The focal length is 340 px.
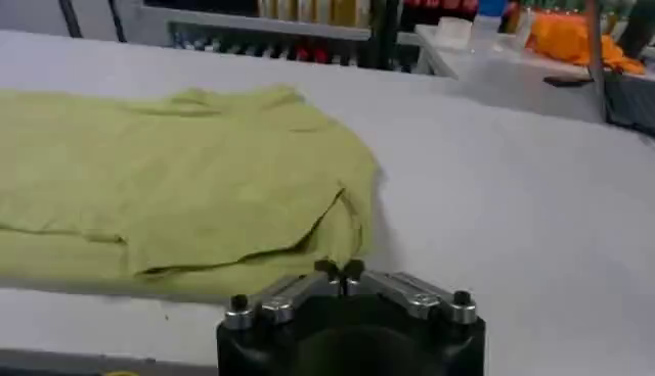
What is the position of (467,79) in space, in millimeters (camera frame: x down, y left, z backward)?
(-236, -278, -691)

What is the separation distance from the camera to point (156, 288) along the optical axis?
228 millimetres

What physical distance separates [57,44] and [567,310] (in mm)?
855

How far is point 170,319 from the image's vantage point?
8.36 inches

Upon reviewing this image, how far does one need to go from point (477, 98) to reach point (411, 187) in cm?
34.0

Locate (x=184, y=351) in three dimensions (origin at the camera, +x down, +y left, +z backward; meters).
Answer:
(0.092, 0.086, -0.197)

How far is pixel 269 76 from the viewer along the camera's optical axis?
58.8 centimetres

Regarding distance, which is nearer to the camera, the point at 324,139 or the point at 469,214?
the point at 469,214

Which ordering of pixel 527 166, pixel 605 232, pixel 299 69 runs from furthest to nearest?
1. pixel 299 69
2. pixel 527 166
3. pixel 605 232

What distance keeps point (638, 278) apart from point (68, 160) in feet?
1.73

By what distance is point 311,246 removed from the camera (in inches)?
10.60

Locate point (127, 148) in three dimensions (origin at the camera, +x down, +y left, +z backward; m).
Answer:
(-0.049, 0.217, -0.358)

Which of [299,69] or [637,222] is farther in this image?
[299,69]

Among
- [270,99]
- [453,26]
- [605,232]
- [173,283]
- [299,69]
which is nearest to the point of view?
[173,283]

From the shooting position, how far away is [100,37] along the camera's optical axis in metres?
1.87

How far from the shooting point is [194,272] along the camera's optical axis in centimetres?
23.5

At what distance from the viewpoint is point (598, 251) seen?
301 millimetres

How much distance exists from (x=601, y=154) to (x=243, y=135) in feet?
1.58

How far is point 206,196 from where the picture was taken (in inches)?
11.98

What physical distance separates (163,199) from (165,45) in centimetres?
139.5

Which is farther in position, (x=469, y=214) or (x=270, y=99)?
(x=270, y=99)

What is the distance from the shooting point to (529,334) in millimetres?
227

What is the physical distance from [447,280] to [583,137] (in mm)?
413
